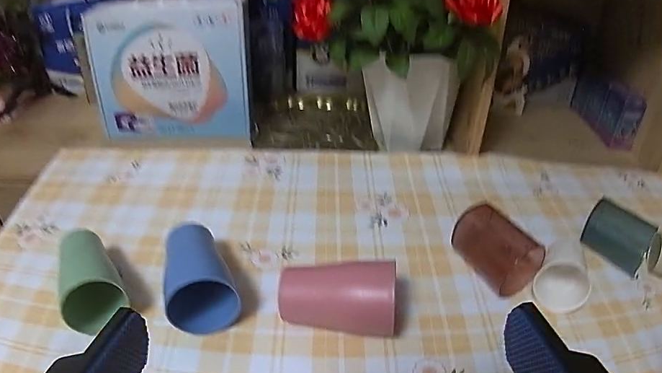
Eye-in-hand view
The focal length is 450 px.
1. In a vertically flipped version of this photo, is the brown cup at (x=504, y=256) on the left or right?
right
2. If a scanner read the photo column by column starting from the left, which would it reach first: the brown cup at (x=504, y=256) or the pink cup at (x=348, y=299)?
the pink cup
